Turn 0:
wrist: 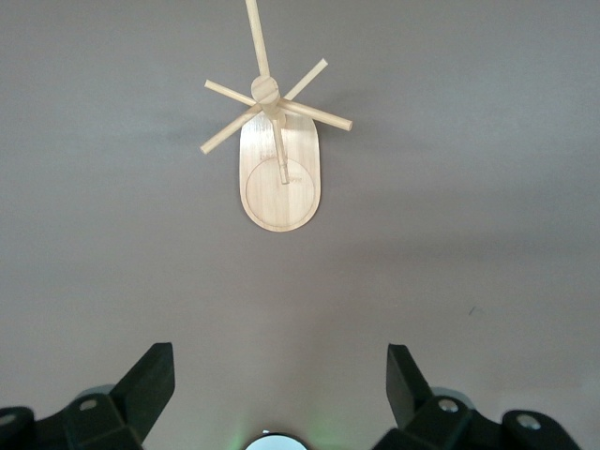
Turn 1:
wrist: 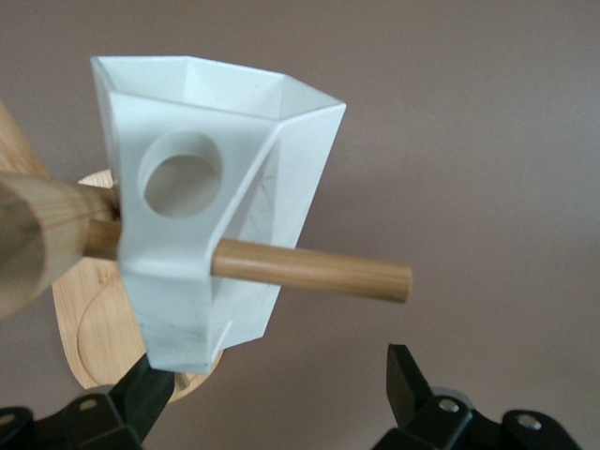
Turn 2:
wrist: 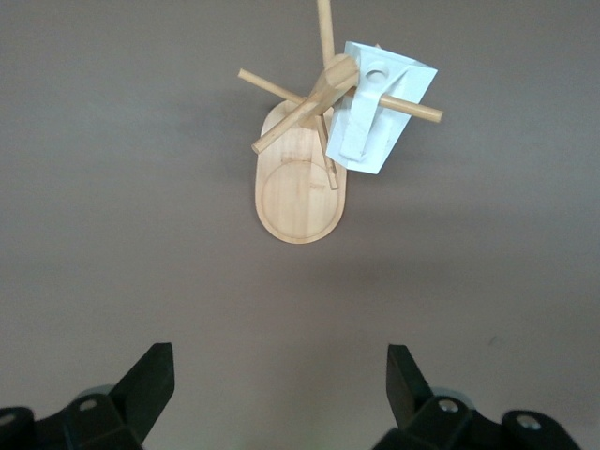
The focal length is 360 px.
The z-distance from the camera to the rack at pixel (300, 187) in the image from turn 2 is 0.55 m.
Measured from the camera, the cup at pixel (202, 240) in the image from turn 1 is 0.08 m away.
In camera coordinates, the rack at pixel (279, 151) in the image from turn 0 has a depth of 0.49 m.
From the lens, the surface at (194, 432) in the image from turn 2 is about 0.63 m away.
